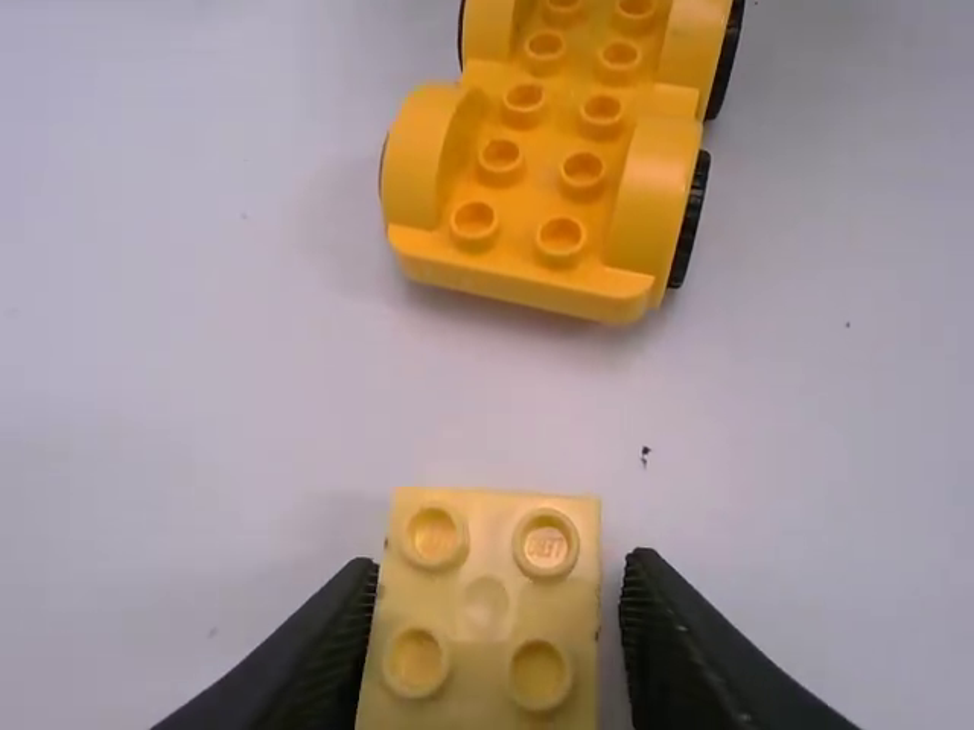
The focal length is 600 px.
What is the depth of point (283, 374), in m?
0.124
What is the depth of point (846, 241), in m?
0.126
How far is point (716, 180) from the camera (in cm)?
13.6
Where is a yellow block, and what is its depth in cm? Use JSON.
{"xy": [484, 624], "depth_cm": 8.2}
